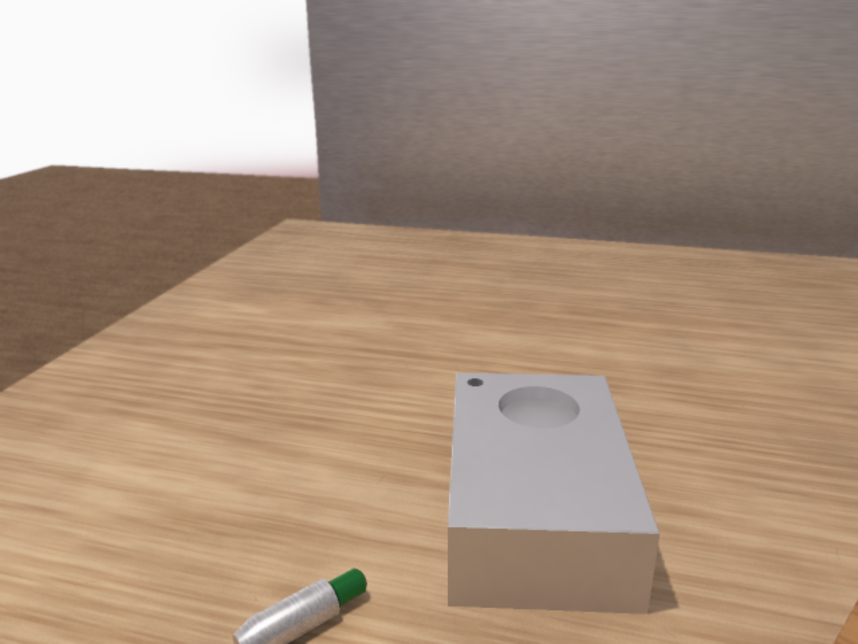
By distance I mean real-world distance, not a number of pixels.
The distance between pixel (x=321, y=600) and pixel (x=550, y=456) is 10 centimetres.
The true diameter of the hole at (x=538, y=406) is 4 centimetres.
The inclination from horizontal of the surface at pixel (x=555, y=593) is 90°.
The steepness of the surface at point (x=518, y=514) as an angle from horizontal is 0°.
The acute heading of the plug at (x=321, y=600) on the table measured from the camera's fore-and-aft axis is 52°.
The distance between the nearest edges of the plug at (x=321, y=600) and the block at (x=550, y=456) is 3 centimetres.
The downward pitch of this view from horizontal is 24°.
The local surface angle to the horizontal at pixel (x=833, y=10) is 90°.
